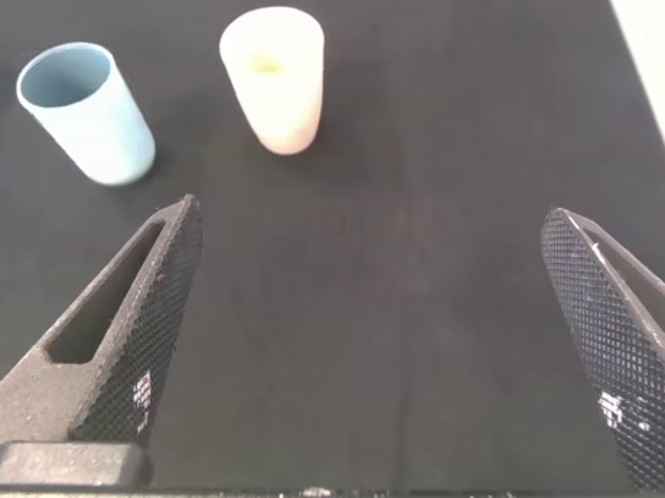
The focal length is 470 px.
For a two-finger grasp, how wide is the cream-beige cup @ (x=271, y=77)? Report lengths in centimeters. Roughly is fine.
7 cm.

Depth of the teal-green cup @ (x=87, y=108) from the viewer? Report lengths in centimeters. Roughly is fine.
34 cm.

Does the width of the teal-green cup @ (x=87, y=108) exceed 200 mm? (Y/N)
N.

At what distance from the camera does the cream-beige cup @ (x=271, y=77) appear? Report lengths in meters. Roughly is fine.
0.34 m.

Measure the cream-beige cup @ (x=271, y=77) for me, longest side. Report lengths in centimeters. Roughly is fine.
12 cm.

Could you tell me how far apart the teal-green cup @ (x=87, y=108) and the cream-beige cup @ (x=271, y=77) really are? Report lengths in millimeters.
136 mm.

